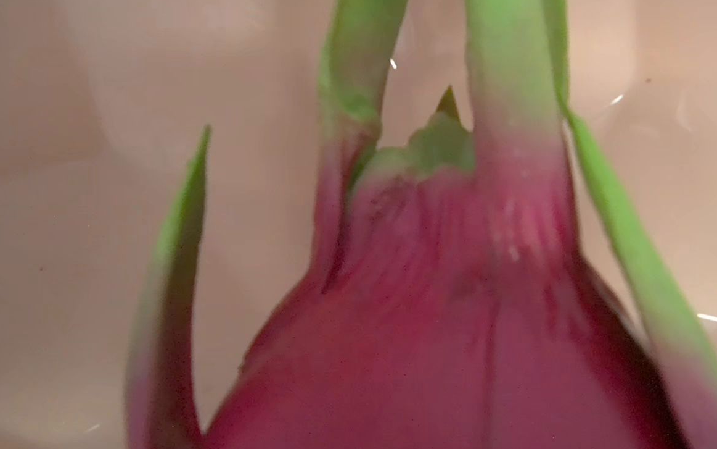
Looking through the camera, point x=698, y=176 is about 10 cm away.
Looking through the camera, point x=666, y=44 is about 9 cm away.
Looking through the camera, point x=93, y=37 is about 10 cm away.
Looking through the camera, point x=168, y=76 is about 10 cm away.
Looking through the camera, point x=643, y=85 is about 10 cm away.
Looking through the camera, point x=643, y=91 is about 10 cm away.
